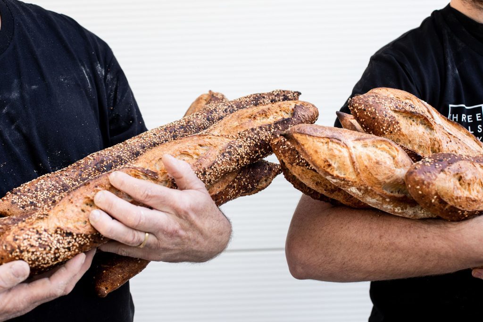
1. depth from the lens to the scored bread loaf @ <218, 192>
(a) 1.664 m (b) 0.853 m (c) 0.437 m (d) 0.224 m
b
